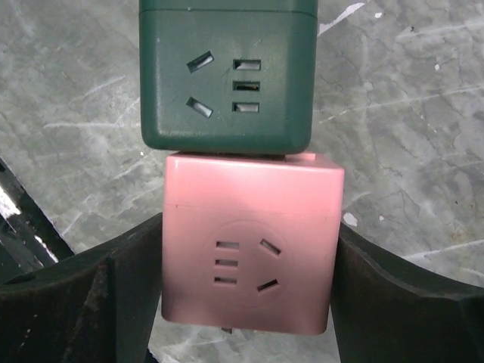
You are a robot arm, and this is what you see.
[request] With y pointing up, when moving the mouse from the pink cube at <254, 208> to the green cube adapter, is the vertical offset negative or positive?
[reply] Positive.
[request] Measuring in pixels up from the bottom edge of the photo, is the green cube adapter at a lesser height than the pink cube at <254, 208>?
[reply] No.
